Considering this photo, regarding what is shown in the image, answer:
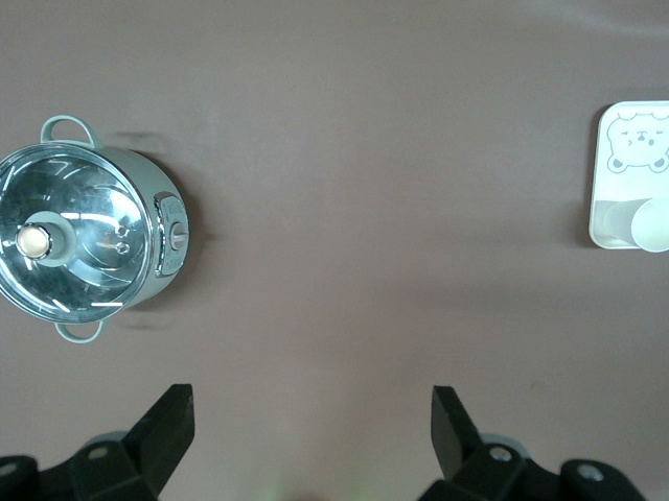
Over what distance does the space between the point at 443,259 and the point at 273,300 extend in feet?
0.943

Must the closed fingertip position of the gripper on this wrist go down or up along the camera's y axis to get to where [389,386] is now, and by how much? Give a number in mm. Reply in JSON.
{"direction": "down", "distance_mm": 164}

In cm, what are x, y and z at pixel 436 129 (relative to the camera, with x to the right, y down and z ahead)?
(15.2, -19.3, 62.2)

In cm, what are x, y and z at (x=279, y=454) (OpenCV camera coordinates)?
(-10.5, 35.9, 72.4)

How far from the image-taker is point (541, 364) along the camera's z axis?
2.225 feet

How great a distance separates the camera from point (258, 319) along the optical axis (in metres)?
0.683

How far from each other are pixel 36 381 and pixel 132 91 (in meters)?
0.536

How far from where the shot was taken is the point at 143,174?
1.842 ft

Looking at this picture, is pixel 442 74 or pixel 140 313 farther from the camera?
pixel 140 313

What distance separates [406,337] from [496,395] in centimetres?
18.7

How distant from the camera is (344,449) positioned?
71.8 centimetres

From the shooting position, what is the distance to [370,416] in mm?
705

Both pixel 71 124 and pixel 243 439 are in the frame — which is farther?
pixel 243 439

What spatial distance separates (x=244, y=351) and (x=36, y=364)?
37.5cm

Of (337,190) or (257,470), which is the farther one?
(257,470)

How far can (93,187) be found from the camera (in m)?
0.576

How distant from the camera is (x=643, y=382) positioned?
2.223 feet

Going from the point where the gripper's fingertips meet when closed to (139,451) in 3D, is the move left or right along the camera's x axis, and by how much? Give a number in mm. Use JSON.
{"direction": "left", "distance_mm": 46}

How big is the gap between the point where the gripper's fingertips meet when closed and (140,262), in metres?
0.502

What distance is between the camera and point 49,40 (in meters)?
0.619

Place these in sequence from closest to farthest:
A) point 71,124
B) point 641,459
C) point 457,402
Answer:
point 457,402, point 71,124, point 641,459

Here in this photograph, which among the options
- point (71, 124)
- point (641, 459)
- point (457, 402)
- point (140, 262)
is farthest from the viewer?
point (641, 459)

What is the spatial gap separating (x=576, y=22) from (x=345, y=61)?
1.126 ft

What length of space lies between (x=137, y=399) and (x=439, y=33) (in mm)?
785

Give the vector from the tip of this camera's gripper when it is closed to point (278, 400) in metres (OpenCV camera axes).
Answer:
(-0.093, 0.192, 0.543)

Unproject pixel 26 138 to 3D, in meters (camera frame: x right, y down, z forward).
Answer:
(-0.499, -0.188, 0.644)

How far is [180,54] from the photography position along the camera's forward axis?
61.6 centimetres
